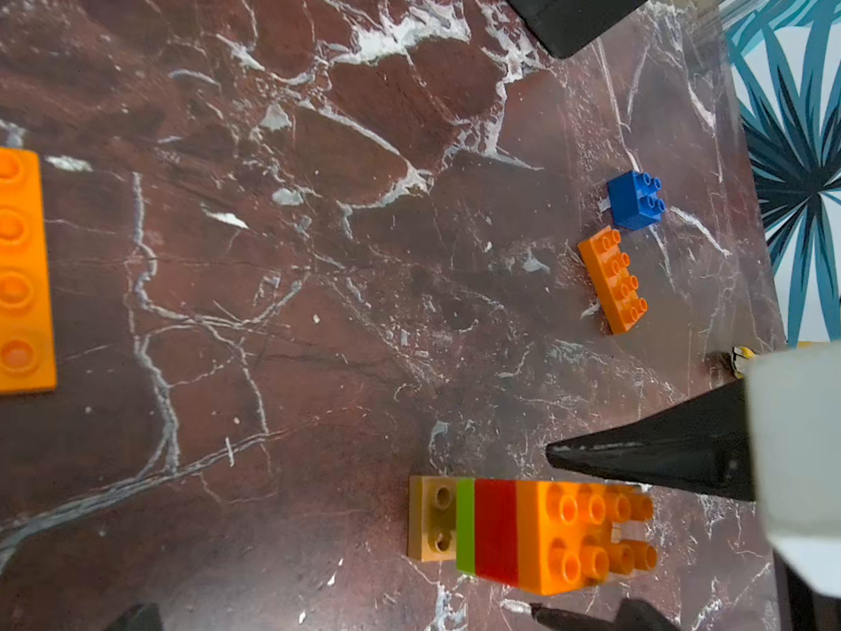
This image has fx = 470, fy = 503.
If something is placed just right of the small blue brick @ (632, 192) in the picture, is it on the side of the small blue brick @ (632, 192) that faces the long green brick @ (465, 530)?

no

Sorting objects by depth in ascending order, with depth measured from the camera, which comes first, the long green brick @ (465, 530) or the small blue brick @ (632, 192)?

the long green brick

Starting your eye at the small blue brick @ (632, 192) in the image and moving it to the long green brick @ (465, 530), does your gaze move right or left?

left

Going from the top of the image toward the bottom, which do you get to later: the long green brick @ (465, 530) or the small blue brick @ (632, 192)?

the long green brick

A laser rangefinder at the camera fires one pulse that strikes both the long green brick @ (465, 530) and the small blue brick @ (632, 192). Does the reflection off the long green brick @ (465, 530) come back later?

no

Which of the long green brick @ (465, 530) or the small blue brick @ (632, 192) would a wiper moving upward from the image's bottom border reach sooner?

the long green brick

